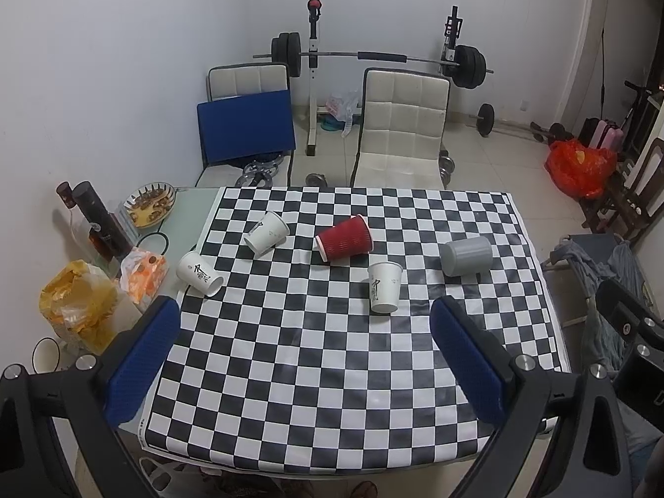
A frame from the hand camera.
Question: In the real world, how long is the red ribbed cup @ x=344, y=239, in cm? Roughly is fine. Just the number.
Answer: 12

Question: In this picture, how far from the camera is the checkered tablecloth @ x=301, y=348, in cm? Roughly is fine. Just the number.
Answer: 54

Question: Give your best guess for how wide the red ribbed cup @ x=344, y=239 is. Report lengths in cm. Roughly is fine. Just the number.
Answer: 8

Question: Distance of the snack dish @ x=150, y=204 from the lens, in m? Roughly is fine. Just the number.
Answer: 0.82

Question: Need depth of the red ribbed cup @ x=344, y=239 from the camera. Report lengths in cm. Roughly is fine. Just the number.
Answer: 64

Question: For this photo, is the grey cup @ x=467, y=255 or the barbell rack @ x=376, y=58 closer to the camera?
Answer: grey cup

